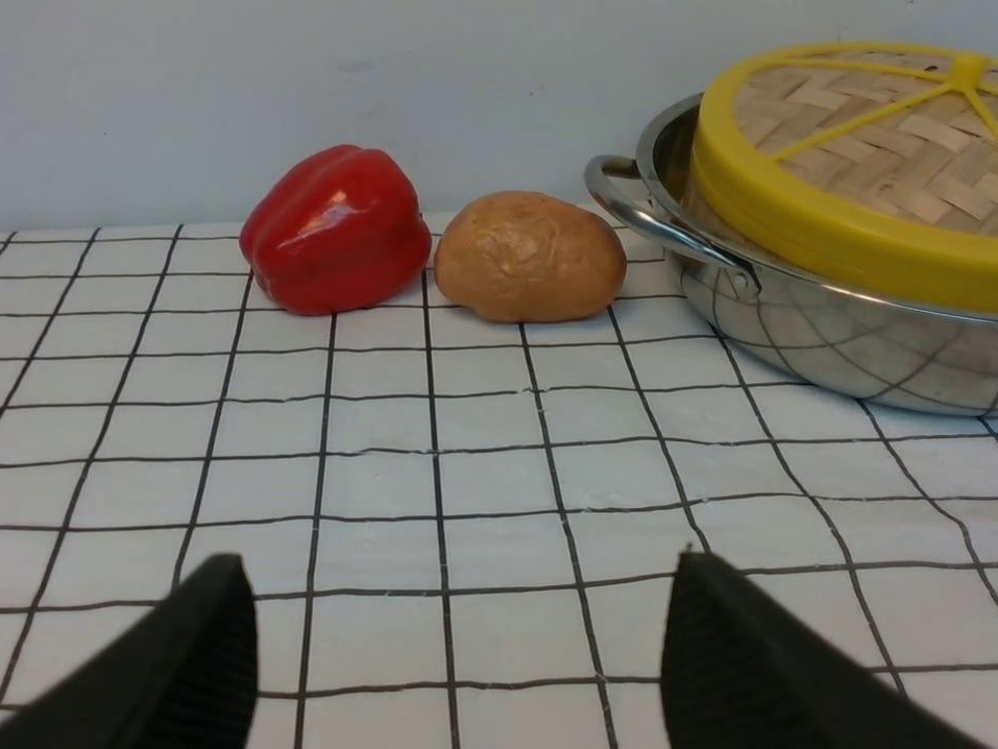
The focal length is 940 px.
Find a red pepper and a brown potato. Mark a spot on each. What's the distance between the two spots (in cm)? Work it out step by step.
Red pepper: at (336, 228), depth ≈ 45.0 cm
Brown potato: at (530, 257), depth ≈ 43.3 cm
Offset across the image ≈ 9.3 cm
Depth offset = 45.0 - 43.3 = 1.7 cm
Total distance = √(offset across the image² + depth offset²) = √(9.3² + 1.7²) = 9.5 cm
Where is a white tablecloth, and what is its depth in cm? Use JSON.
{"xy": [438, 479], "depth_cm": 37.8}
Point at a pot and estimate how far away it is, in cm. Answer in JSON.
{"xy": [812, 320], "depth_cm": 39.9}
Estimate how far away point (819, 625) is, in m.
0.318
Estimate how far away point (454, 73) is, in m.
0.528
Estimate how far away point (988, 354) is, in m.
0.374
